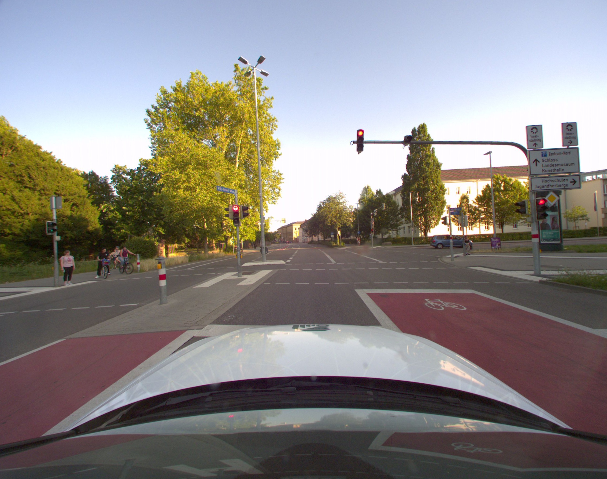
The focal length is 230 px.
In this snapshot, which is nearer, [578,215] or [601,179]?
[578,215]

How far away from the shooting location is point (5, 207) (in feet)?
75.9

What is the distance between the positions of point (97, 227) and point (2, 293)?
25.0 m

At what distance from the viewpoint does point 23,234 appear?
23.9 meters

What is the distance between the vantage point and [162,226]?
45246 mm

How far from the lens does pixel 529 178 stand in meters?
8.83

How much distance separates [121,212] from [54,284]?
3634cm

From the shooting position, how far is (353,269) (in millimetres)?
11530

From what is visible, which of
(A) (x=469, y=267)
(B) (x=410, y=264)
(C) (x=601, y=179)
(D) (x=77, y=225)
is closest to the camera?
(A) (x=469, y=267)

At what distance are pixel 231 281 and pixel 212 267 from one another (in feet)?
25.2

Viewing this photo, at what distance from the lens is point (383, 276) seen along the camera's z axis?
9.42 m

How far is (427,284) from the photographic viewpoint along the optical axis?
7579mm

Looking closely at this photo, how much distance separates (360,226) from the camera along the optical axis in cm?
4796

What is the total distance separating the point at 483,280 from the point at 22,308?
1509 centimetres

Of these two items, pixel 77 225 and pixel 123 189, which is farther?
pixel 123 189

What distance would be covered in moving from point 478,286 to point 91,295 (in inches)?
525

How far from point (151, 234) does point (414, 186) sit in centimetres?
4448

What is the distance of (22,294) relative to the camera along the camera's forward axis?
9.58 metres

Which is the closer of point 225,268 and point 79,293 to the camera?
point 79,293

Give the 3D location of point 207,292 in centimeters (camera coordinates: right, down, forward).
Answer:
(-323, 172, 731)

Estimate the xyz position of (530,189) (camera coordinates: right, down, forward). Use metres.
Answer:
(8.66, -1.88, 8.84)

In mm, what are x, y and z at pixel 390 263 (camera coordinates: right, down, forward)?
(5342, 1572, 14614)

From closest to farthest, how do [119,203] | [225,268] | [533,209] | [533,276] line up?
[533,276] < [225,268] < [533,209] < [119,203]
